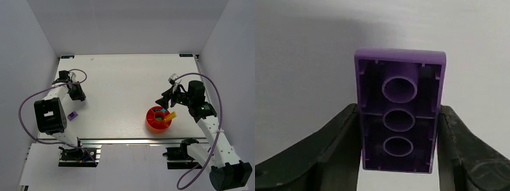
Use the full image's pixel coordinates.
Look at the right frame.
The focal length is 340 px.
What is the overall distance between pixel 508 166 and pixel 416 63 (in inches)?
2.16

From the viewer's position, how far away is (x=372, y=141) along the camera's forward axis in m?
0.146

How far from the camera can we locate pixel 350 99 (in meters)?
0.195

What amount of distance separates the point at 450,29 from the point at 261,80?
10.3 cm

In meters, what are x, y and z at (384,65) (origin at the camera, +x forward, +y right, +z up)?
(0.125, 0.001, 0.011)

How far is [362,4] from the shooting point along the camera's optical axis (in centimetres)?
16.6

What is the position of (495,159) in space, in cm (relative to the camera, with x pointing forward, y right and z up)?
(8.5, 2.9, -1.6)

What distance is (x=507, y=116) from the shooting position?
231 mm

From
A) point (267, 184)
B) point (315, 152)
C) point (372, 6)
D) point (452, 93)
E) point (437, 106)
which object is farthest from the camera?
point (452, 93)

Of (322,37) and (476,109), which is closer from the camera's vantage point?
(322,37)

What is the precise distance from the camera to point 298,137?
20.1 cm

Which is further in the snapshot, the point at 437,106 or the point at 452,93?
the point at 452,93

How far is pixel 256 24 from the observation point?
161mm

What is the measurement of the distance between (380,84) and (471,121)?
0.114 m

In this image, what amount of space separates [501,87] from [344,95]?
101 mm

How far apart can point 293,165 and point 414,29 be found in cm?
11.5

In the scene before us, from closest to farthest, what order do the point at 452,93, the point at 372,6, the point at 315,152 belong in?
1. the point at 315,152
2. the point at 372,6
3. the point at 452,93

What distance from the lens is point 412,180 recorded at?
0.244 meters

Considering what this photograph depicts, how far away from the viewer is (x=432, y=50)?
0.618 ft

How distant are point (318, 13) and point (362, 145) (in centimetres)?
6.8

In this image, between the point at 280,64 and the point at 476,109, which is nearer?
the point at 280,64

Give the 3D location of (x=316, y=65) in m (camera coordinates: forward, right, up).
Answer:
(0.179, -0.034, 0.016)

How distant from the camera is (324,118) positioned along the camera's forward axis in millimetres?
198
